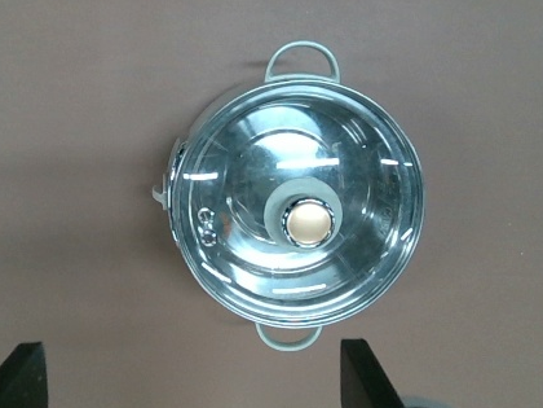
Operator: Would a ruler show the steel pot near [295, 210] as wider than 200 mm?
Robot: yes
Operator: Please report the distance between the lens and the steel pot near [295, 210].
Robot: 411 mm
